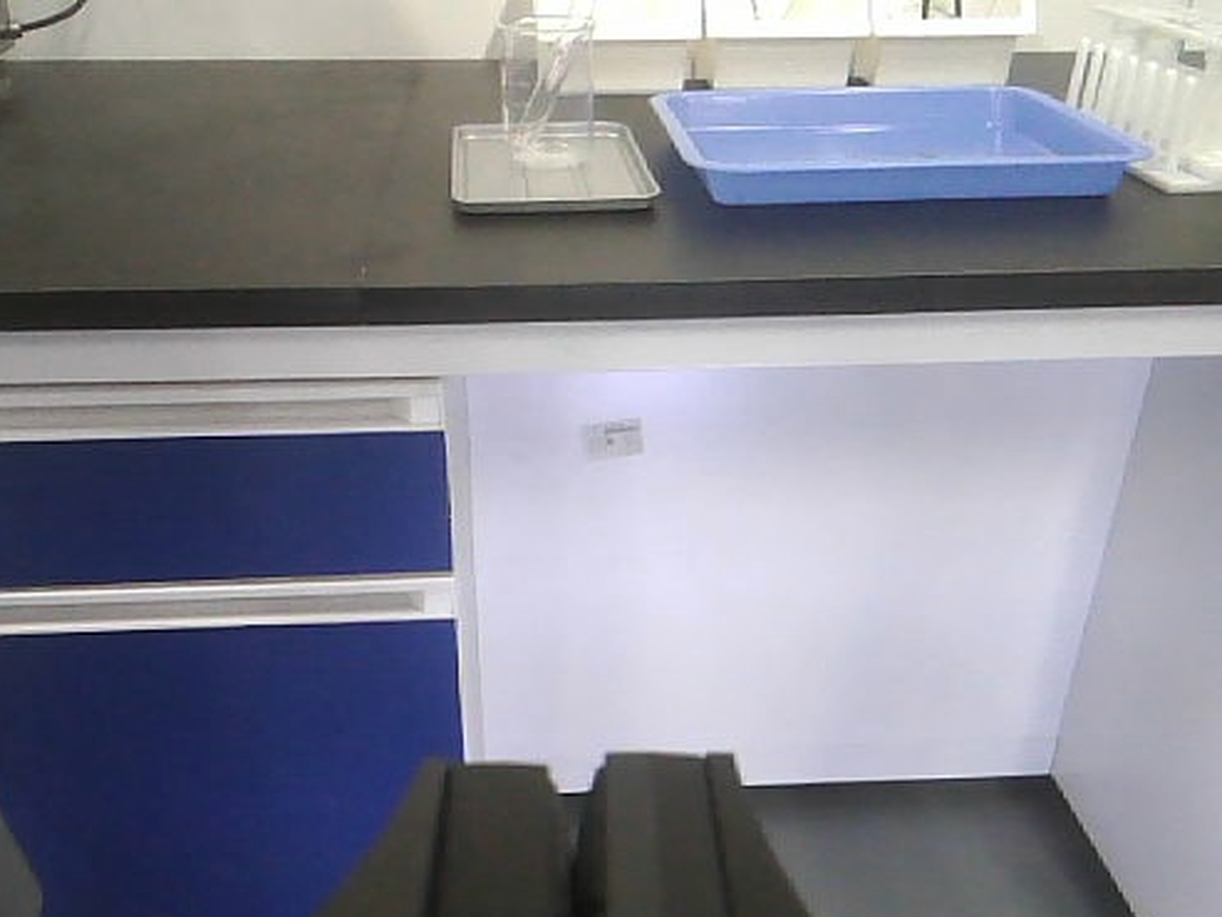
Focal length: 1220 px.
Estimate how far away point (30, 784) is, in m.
0.879
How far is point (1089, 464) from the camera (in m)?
1.188
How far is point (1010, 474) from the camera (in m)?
1.189
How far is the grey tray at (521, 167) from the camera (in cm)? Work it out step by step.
True span: about 14.5 cm
Edge pixels: (451, 169), (645, 165)
Span in the image = sqrt((645 - 451)^2 + (169 - 165)^2) = 194 px
Depth = focal length * true span / span in the image = 1220 * 14.5 / 194 = 91.2 cm
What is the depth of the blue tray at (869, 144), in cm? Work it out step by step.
True span: about 33.2 cm
Edge pixels: (678, 148), (1134, 139)
Span in the image = sqrt((1134 - 678)^2 + (148 - 139)^2) = 456 px
Depth = focal length * true span / span in the image = 1220 * 33.2 / 456 = 88.8 cm
